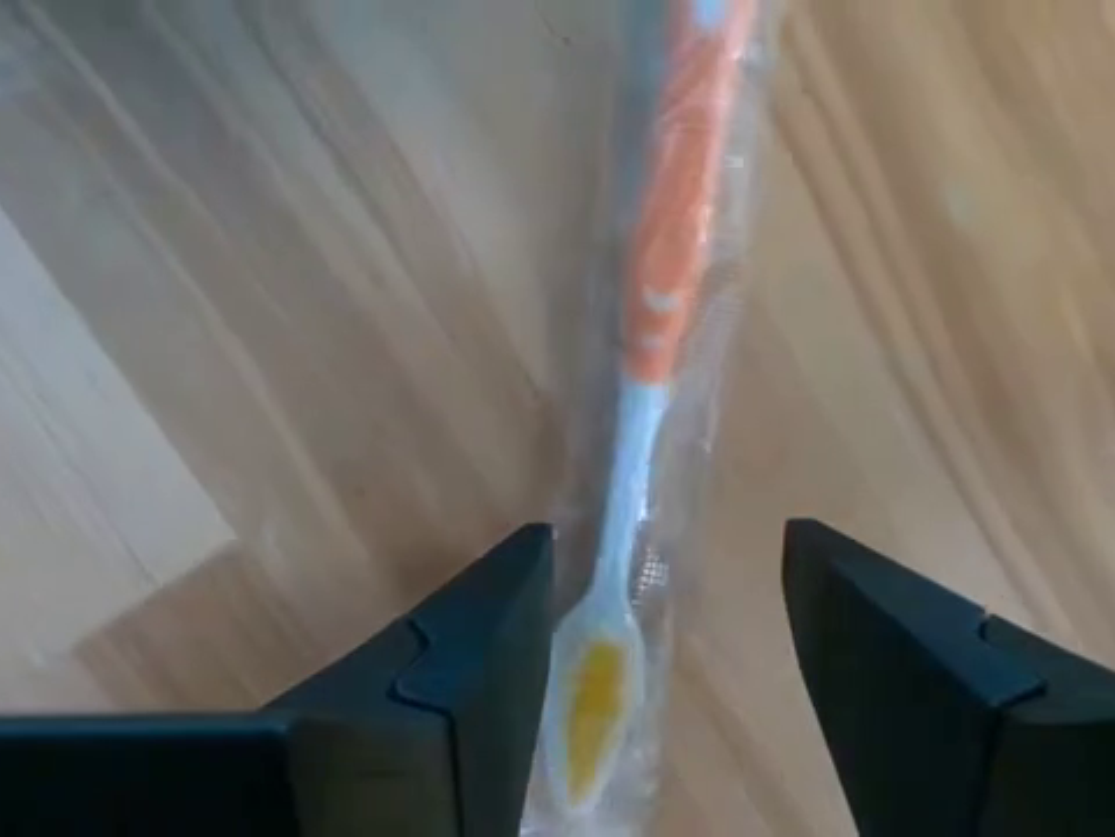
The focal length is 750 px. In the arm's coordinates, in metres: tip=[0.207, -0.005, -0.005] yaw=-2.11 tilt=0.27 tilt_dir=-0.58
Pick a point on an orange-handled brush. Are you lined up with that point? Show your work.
Orange-handled brush: at (642, 442)
Going straight down, the gripper lands at: (681, 539)
Offset right in the picture ≈ -0.006 m
Offset up in the picture ≈ 0.014 m
Picture right, in the arm's axes = (cos(yaw), sin(yaw)) = (cos(-2.11), sin(-2.11)) = (-0.513, -0.858)
Picture up, in the arm's axes = (-sin(yaw), cos(yaw)) = (0.858, -0.513)
Move = offset right × picture right + offset up × picture up = -0.006 × (-0.513, -0.858) + 0.014 × (0.858, -0.513) = (0.015, -0.002) m
Goal = tip + move = (0.207, -0.005) + (0.015, -0.002) = (0.222, -0.007) m
Distance to move = √(0.015² + (-0.002)²) = 0.015 m
Lined up (within 0.02 m)? 0.015 < 0.02, so yes
